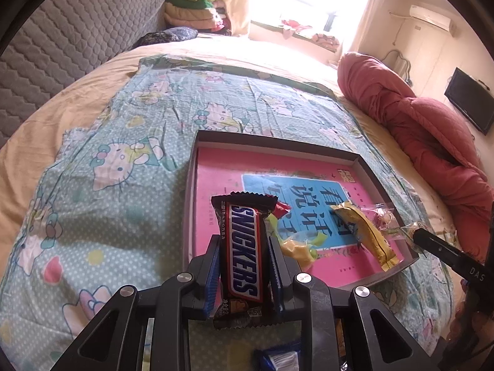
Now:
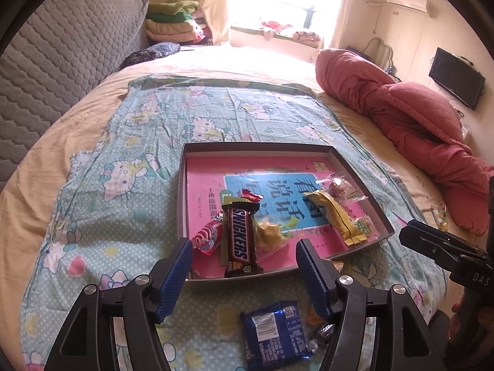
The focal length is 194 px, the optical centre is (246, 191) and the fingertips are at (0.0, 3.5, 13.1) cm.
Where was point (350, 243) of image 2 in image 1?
[386, 269]
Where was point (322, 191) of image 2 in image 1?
[350, 205]
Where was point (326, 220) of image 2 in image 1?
[355, 239]
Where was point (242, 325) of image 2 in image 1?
[256, 364]
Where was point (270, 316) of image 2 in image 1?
[293, 357]
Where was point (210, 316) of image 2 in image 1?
[219, 354]
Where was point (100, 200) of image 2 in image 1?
[88, 189]
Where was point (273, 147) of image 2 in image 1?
[297, 147]
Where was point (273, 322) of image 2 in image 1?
[296, 363]
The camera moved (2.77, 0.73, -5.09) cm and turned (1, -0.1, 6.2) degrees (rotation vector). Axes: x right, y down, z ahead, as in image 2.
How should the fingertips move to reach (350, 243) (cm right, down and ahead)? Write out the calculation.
In image 1: (386, 269)
Lens distortion: too large to triangulate
Estimated depth ≈ 20.9 cm
Right of the camera ≈ 12.9 cm
Down from the camera ≈ 6.5 cm
From the fingertips = (right, down, depth) − fingertips = (12.9, 6.5, 20.9) − (0.0, 3.5, 13.1) = (12.9, 3.0, 7.8) cm
If I closed now, would that point be between the fingertips? no
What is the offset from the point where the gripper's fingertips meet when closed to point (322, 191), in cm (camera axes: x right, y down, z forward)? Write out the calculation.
In image 1: (350, 205)
Lens distortion: too large to triangulate
Estimated depth ≈ 28.1 cm
Right of the camera ≈ 11.6 cm
Down from the camera ≈ 0.0 cm
From the fingertips = (right, down, depth) − fingertips = (11.6, 0.0, 28.1) − (0.0, 3.5, 13.1) = (11.6, -3.5, 15.0) cm
If I closed now, would that point be between the fingertips? no
